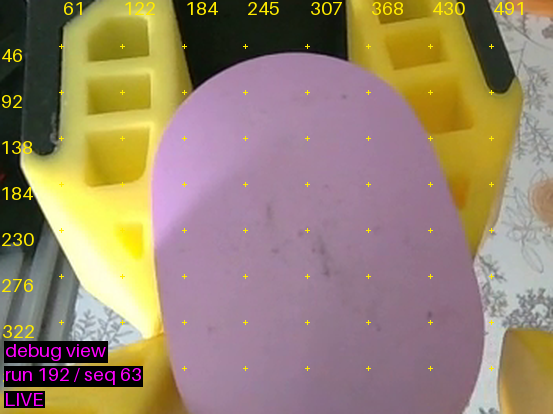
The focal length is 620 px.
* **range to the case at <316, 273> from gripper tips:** 3 centimeters
